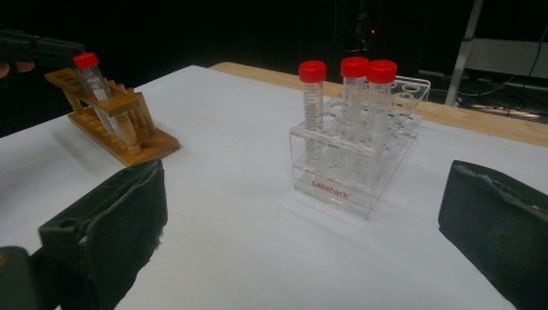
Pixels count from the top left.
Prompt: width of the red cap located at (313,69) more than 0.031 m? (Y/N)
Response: N

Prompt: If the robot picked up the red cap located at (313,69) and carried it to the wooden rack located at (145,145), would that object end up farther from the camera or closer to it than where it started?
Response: farther

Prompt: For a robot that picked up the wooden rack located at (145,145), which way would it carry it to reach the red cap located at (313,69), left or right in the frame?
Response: right

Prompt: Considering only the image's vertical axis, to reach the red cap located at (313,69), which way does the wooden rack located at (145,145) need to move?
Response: up

